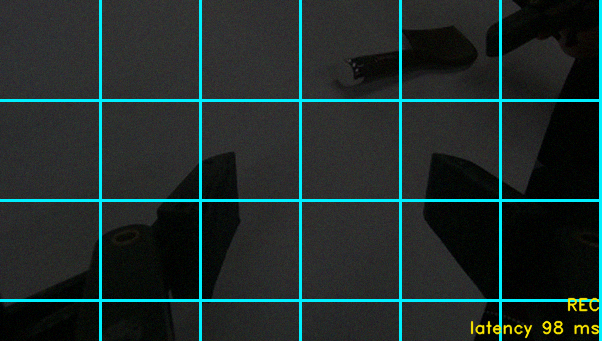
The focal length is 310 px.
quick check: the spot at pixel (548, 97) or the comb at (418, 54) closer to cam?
The comb at (418, 54)
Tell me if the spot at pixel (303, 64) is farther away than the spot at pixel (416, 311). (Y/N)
Y
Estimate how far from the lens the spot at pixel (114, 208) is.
129 mm
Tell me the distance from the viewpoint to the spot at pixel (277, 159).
174 mm
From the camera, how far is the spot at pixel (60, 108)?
139 mm
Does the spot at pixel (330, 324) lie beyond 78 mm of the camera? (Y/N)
Y
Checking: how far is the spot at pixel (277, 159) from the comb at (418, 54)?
169 mm
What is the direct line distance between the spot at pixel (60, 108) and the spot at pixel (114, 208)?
55 mm
